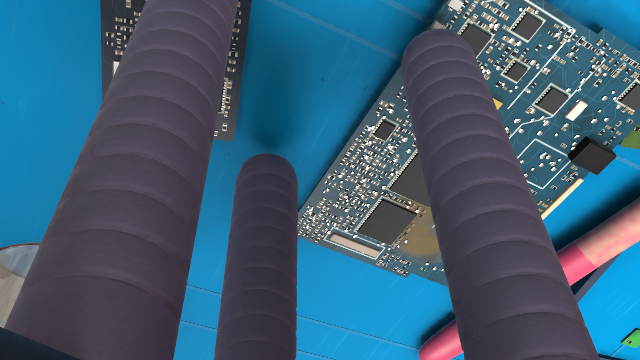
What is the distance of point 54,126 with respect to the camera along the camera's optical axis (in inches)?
6.12

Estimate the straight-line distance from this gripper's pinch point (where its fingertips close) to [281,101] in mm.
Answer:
20

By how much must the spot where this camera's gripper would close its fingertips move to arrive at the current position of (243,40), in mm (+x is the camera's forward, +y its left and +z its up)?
(6, 15, 9)

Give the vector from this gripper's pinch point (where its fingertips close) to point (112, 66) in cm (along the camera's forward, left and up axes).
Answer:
(0.8, 4.9, 0.3)

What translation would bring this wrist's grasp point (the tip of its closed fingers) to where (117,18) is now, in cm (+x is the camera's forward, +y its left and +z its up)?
(0.0, 4.6, 1.3)

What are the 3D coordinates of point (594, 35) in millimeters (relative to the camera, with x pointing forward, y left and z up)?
(145, -71, 37)

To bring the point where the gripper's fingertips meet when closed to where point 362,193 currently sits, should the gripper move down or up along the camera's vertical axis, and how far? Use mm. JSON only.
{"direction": "down", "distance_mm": 31}

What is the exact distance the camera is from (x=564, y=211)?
18.7cm

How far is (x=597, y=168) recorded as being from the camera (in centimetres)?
16.7

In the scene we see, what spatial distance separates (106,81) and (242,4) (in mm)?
42

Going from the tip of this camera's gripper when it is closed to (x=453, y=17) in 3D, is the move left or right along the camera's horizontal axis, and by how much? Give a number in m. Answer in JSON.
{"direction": "right", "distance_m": 0.038}

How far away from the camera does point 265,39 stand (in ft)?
0.478

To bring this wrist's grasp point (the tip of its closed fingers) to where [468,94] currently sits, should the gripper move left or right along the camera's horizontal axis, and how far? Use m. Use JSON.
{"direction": "right", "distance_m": 0.033}

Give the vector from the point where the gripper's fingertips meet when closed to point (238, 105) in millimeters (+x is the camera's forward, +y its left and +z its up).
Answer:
(18, 18, -6)

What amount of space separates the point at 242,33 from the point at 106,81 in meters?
0.039

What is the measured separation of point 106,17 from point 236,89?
0.120 feet

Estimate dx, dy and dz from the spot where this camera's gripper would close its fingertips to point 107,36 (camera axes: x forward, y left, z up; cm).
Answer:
(0.3, 4.9, 0.9)

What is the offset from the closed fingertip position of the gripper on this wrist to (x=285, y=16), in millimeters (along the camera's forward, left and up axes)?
(4, 4, 15)

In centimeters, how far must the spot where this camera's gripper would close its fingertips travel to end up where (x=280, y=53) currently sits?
1.3

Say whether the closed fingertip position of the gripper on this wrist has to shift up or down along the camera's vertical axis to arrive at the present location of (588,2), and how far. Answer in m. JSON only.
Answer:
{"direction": "up", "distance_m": 0.020}
